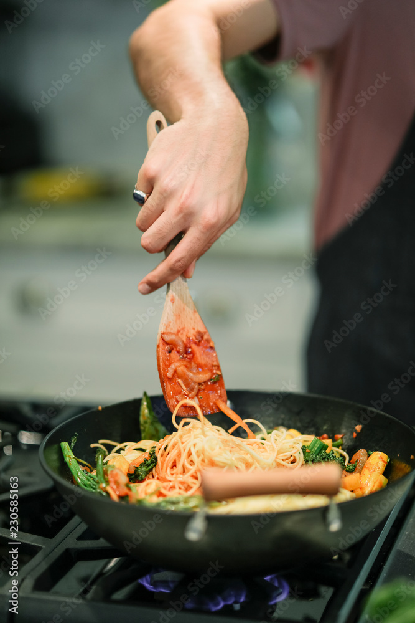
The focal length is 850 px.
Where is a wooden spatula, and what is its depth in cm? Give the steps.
Pixel: (184, 337)
Opposite edges: (152, 113), (194, 414)
Size in pixels = √((194 − 152)² + (414 − 113)²) = 304 px
True size ≈ 29.6 cm
Depth = focal length × true size ÷ size in pixels = 850 × 29.6 ÷ 304 = 82.8 cm
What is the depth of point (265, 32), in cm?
100.9
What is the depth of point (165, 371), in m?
0.824
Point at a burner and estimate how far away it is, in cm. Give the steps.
Pixel: (215, 589)
Opposite edges: (138, 580), (287, 593)
Size in pixels = √((287 − 138)² + (593 − 580)²) = 150 px
True size ≈ 11.6 cm
Depth = focal length × true size ÷ size in pixels = 850 × 11.6 ÷ 150 = 65.7 cm
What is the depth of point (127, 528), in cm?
63.1
